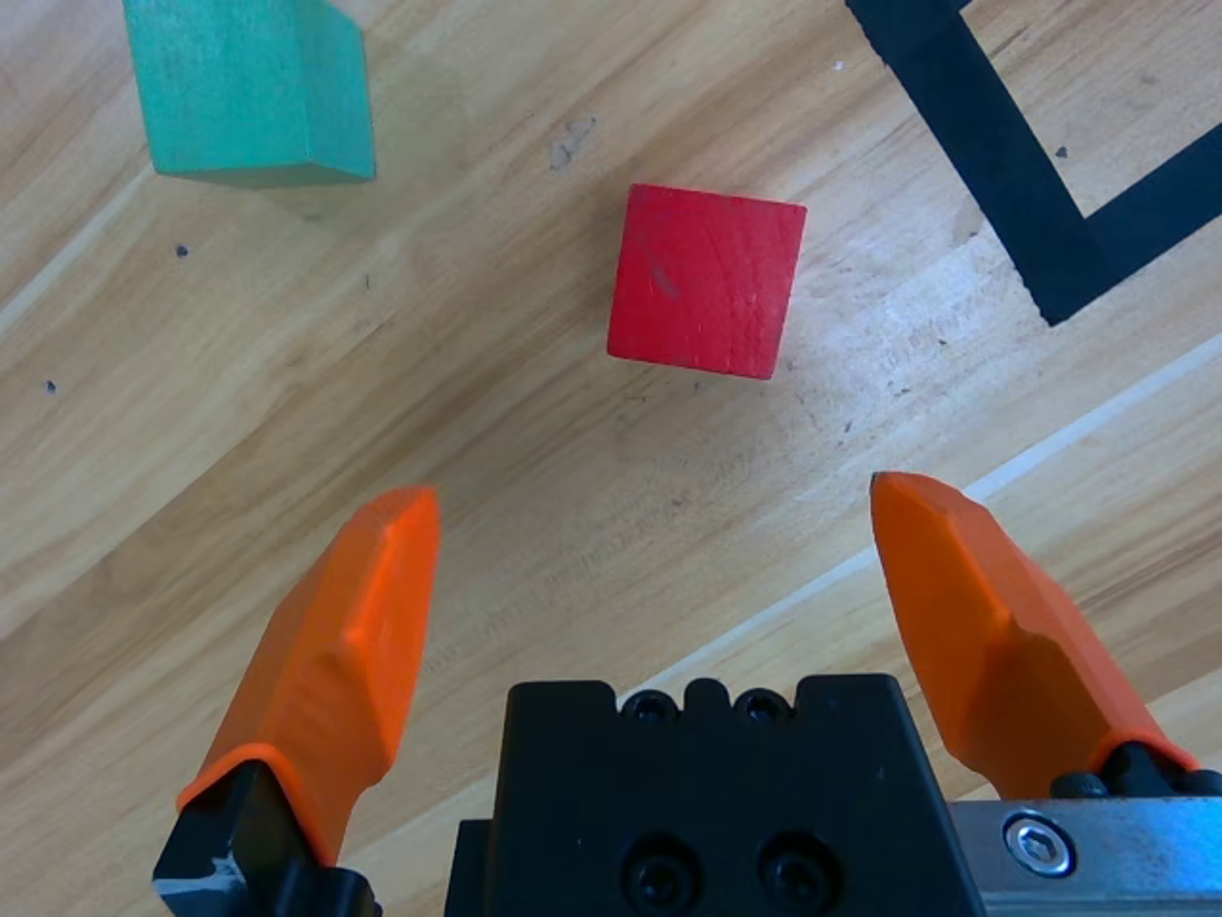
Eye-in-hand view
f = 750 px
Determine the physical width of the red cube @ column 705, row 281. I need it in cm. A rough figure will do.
4 centimetres.

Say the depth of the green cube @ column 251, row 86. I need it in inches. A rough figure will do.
7 inches.

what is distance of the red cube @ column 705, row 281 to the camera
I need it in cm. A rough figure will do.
17 centimetres.

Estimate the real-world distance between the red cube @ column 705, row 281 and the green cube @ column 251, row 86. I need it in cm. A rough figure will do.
11 centimetres.

